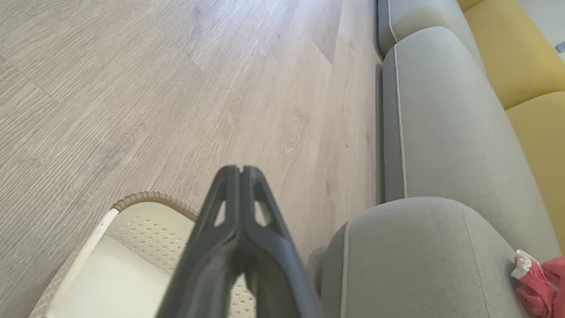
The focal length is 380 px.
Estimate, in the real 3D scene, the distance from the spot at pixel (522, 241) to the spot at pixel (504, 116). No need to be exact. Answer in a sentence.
The spot at pixel (522, 241) and the spot at pixel (504, 116) are 79 cm apart.
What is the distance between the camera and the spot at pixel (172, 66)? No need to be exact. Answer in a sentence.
In camera coordinates, the spot at pixel (172, 66) has a depth of 76 cm.
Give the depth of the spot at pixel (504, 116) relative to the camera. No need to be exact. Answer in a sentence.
The camera depth at the spot at pixel (504, 116) is 158 cm.
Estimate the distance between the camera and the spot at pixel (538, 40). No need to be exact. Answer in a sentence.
The photo places the spot at pixel (538, 40) at a depth of 212 cm.
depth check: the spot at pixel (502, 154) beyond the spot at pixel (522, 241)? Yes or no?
yes
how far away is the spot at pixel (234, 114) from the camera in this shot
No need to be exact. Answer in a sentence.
The spot at pixel (234, 114) has a depth from the camera of 86 cm.
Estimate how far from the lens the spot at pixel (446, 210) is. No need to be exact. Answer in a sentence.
The spot at pixel (446, 210) appears at a camera distance of 71 cm.
